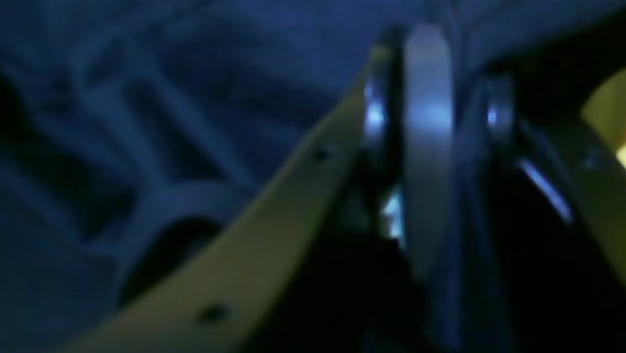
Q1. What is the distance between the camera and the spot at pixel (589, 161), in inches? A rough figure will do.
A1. Roughly 3 in.

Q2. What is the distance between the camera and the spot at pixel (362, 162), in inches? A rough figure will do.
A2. Roughly 3 in.

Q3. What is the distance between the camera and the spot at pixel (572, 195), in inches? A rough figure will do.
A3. Roughly 3 in.

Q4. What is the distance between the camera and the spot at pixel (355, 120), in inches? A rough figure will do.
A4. Roughly 4 in.

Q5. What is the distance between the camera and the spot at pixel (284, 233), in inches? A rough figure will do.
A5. Roughly 3 in.

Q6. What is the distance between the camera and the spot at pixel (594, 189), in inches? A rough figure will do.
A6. Roughly 3 in.

